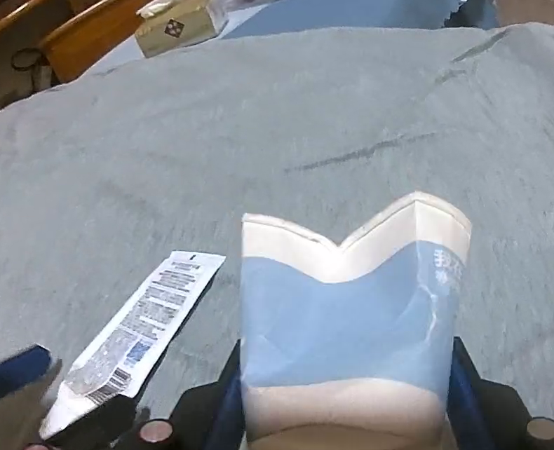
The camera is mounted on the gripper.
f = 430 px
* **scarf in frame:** 0.
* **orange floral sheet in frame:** 0.
